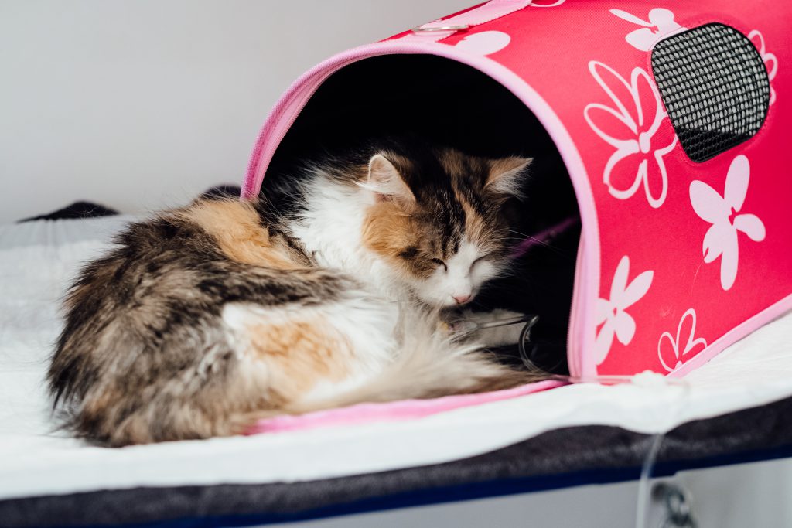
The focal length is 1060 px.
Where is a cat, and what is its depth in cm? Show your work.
Location: (290, 300)
Opposite edges: (48, 379), (507, 225)
Size in the image = √((507 - 48)² + (379 - 225)²) = 484 px
Physical size ≈ 37.0 cm
Distance = focal length × physical size / size in the image = 1060 × 37.0 / 484 = 81.0 cm
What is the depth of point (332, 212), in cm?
94.4
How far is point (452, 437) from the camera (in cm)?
70.1
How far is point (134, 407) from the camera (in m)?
0.733
